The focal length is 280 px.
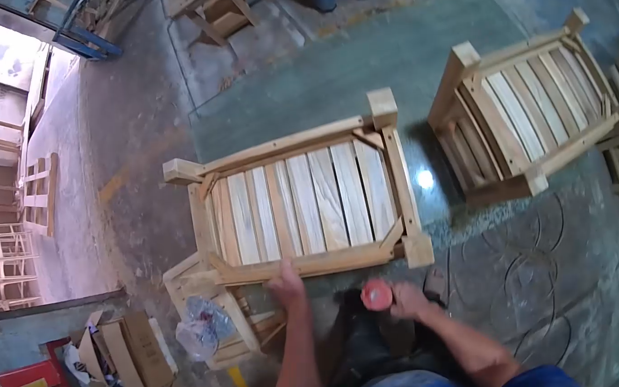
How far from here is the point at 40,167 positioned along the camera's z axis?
7.097 ft

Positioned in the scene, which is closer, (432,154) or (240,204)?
(240,204)

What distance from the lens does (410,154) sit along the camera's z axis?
862 millimetres

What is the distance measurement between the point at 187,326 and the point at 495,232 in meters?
1.397

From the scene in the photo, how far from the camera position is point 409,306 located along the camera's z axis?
543mm

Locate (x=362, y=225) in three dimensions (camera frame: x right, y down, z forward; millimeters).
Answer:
(106, 63, 555)

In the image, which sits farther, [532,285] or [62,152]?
[62,152]

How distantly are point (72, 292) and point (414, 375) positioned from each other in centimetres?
292.7

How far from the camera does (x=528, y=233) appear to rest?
3.457 feet

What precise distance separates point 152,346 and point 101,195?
124.8 cm

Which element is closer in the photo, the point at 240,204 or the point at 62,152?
the point at 240,204

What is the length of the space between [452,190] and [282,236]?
557 mm

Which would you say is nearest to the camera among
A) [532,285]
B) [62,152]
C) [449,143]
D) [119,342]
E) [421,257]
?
[421,257]

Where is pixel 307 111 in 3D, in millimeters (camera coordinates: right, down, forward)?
(-4, -286, 946)

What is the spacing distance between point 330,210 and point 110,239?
1.959 metres

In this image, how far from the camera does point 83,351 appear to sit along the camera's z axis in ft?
3.263

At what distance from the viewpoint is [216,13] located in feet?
4.836

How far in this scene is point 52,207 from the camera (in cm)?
205.1

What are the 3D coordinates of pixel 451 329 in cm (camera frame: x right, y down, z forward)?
(28.1, 25.9, 44.4)

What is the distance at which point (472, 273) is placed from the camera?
3.642 ft

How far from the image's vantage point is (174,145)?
5.386 ft

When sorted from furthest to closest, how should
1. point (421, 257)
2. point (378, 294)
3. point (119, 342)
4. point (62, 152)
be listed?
point (62, 152)
point (119, 342)
point (378, 294)
point (421, 257)

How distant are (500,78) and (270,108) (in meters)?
0.764
